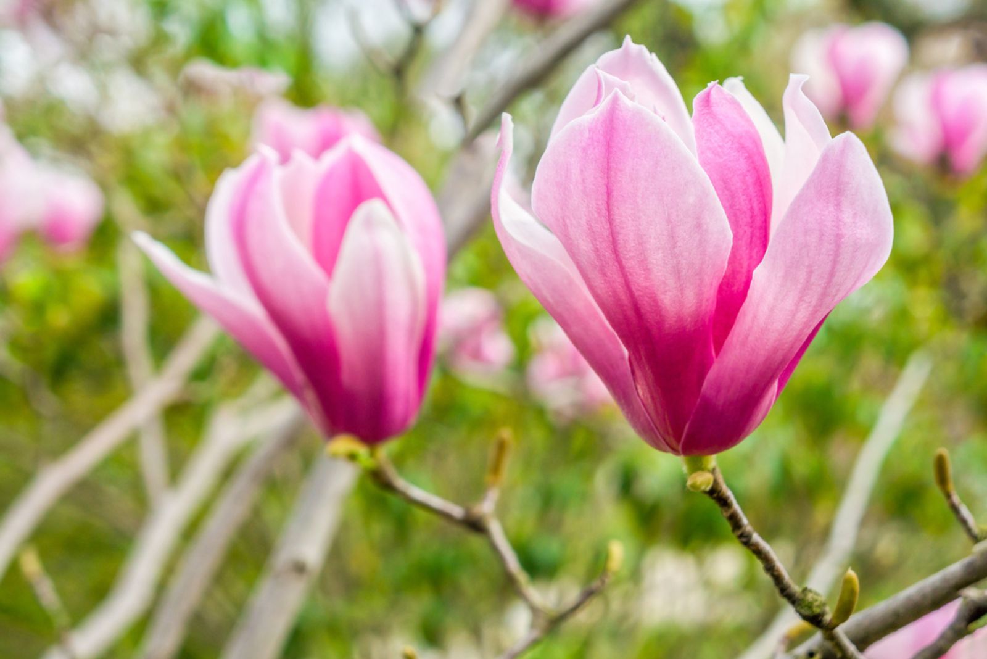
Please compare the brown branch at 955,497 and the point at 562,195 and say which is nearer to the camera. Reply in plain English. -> The point at 562,195, it seems.
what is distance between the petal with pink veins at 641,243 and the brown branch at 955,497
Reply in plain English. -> I get 0.118 metres.
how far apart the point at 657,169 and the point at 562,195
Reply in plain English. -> 0.021 metres
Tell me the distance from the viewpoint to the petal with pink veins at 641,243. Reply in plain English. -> I'd say 0.268 metres.
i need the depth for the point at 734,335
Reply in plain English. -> Roughly 0.281 metres from the viewpoint.
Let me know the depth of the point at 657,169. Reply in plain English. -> 0.262 metres.
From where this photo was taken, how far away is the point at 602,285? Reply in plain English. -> Depth: 0.276 metres.
